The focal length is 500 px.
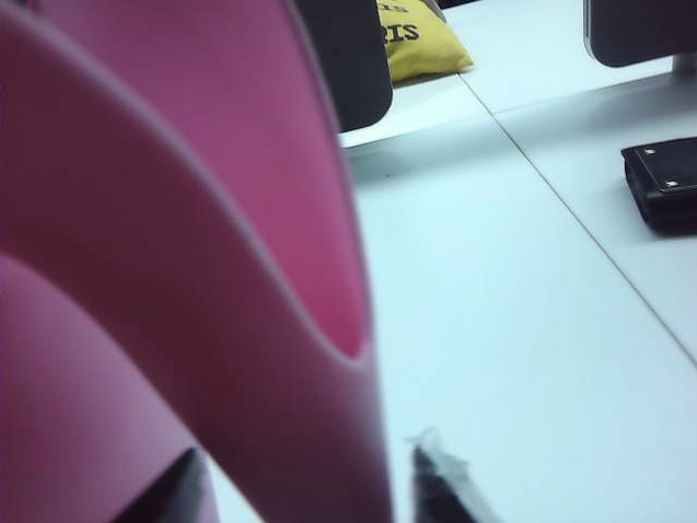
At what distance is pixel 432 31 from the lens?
711 millimetres

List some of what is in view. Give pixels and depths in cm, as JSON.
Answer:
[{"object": "black flat box", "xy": [665, 179], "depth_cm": 30.3}]

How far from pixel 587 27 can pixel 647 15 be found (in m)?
0.054

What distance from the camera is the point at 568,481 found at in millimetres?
192

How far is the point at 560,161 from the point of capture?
1.354 ft

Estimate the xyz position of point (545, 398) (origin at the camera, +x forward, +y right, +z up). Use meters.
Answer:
(0.225, 0.089, -0.062)

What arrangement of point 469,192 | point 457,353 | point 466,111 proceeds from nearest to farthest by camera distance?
point 457,353 → point 469,192 → point 466,111

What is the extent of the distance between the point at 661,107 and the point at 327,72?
314mm

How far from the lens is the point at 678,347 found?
231 millimetres

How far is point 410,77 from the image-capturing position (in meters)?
0.707

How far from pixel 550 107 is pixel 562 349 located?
1.151 feet

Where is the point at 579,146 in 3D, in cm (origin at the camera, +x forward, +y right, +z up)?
(42.8, 19.9, 9.9)

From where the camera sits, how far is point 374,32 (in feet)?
1.588

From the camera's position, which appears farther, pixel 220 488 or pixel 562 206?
pixel 562 206

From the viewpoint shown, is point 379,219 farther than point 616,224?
Yes

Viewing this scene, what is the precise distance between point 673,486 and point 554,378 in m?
0.064

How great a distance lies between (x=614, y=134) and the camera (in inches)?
16.91

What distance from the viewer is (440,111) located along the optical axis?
588 mm
